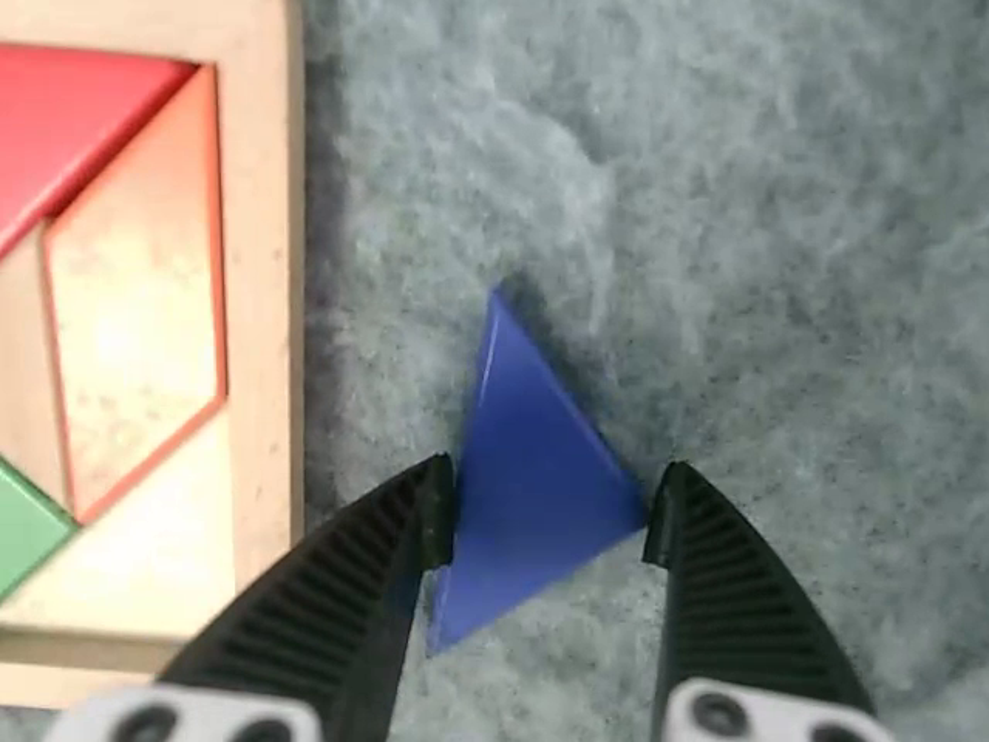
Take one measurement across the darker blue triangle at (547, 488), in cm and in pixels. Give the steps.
Actual span: about 3.2 cm
Edge pixels: (458, 471), (645, 508)
Span in pixels = sqrt((645 - 458)^2 + (508 - 471)^2) = 191 px
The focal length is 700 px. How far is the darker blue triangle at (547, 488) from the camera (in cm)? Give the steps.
Depth = focal length * actual span / span in pixels = 700 * 3.2 / 191 = 11.7 cm
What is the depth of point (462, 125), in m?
0.108
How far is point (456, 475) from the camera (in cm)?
11.7
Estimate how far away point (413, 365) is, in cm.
11.8
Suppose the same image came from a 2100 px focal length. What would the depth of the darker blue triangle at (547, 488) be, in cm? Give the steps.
Depth = focal length * actual span / span in pixels = 2100 * 3.2 / 191 = 35.2 cm
